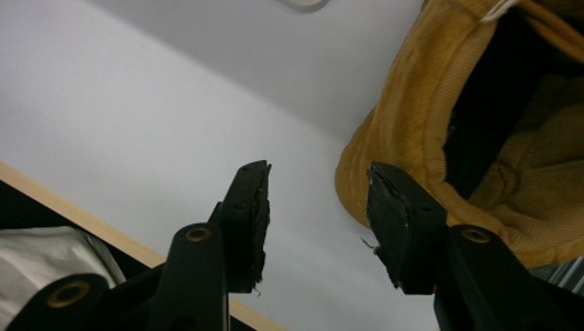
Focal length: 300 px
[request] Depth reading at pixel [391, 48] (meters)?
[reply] Around 0.239 metres.
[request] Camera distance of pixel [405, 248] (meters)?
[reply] I'd say 0.073 metres.
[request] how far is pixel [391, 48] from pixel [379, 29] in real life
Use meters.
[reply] About 0.018 metres.
